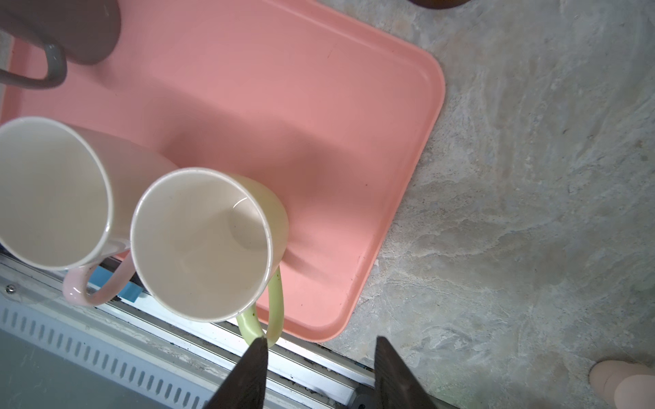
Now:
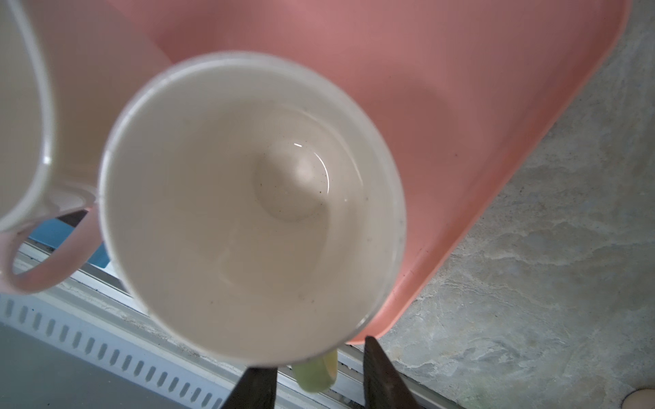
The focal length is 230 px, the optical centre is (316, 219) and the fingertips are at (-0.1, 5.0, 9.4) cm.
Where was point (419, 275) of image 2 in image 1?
[361, 277]
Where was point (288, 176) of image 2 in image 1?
[251, 218]
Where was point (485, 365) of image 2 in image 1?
[444, 353]
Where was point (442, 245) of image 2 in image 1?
[372, 251]
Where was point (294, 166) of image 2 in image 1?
[251, 213]
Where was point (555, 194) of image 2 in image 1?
[450, 200]
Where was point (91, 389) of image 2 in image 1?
out of view
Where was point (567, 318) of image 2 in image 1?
[500, 299]
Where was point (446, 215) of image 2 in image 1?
[372, 228]
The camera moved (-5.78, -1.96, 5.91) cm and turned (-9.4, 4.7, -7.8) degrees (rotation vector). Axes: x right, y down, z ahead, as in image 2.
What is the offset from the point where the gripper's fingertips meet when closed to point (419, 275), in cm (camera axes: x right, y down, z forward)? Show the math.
Same point in image 1: (361, 277)
Lens distortion: small
Corrected for the turn = (361, 277) rotated by (9.4, -4.7, 7.8) degrees = (335, 242)
Disparity in x = 335 - 419 = -84 px
Pixels from centre = 335 - 316 = 19 px
Depth = (focal length × move right - pixels from centre × move ahead) / disparity = (230 × (-5.78) - 19 × 5.91) / (-84) = (-1329.4 - 112.29) / (-84) = -1441.69 / (-84) = 17.2 cm
Right of the camera ≈ 7.7 cm
Down from the camera ≈ 3.9 cm
Offset = (right, down, depth) - fingertips = (7.7, 3.9, 17.2) - (-0.1, 5.0, 9.4) = (7.8, -1.1, 7.8) cm
Would the fingertips close on that exact spot? no
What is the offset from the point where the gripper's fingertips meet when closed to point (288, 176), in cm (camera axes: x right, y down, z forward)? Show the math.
Same point in image 1: (251, 218)
Lens distortion: small
Corrected for the turn = (251, 218) rotated by (9.4, -4.7, 7.8) degrees = (232, 169)
Disparity in x = 232 - 288 = -56 px
Pixels from centre = 232 - 316 = -84 px
Depth = (focal length × move right - pixels from centre × move ahead) / disparity = (230 × (-5.78) - (-84) × 5.91) / (-56) = (-1329.4 - (-496.44)) / (-56) = -832.96 / (-56) = 14.9 cm
Right of the camera ≈ -1.8 cm
Down from the camera ≈ -2.6 cm
Offset = (right, down, depth) - fingertips = (-1.8, -2.6, 14.9) - (-0.1, 5.0, 9.4) = (-1.7, -7.6, 5.5) cm
Would the fingertips close on that exact spot? no
